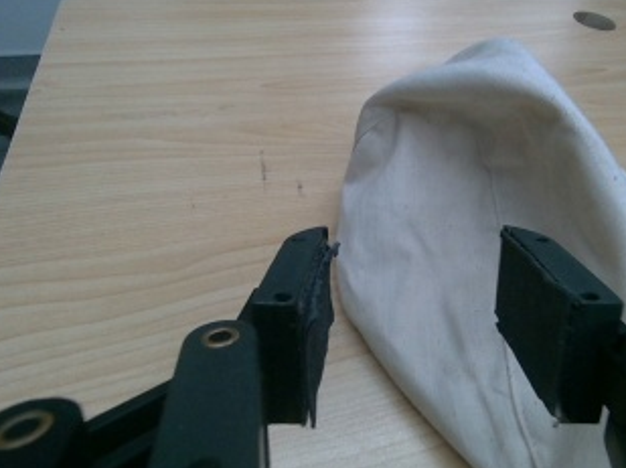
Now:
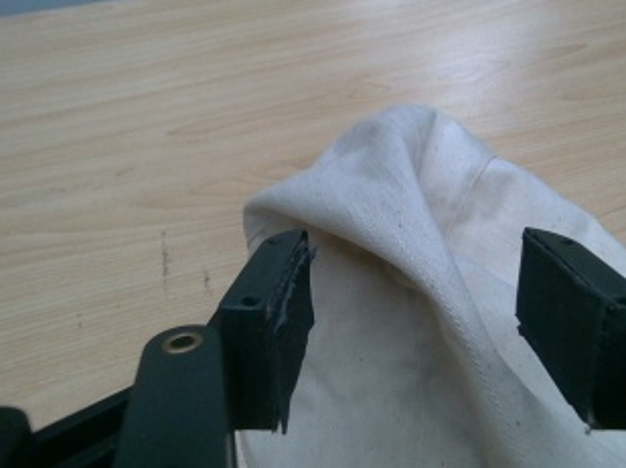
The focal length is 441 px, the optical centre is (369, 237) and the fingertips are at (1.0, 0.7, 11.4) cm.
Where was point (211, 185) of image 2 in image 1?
[300, 124]
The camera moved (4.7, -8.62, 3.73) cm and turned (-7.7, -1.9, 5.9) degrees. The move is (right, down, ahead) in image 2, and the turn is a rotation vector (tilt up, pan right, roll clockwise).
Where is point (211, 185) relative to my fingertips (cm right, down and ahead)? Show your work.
Match in image 1: (300, 124)
Lens distortion: small
With the camera's turn undone = (300, 124) rotated by (7.7, 1.9, -5.9) degrees = (297, 66)
Parallax in y = 66 − 185 = -119 px
Pixels from centre = 66 − 237 = -171 px
Depth = (focal length × move down − pixels from centre × move ahead) ÷ parallax = (441 × (-8.62) − (-171) × 3.73) ÷ (-119) = (-3801.42 − (-637.83)) ÷ (-119) = -3163.59 ÷ (-119) = 26.6 cm
Right of the camera = (x − centre x) × depth ÷ focal length = (211 − 369) × 26.6 ÷ 441 = -9.5 cm
Down from the camera = (y − centre y) × depth ÷ focal length = (185 − 237) × 26.6 ÷ 441 = -3.1 cm
Offset = (right, down, depth) − fingertips = (-9.5, -3.1, 26.6) − (1.0, 0.7, 11.4) = (-10.5, -3.8, 15.2) cm
Between the fingers? no
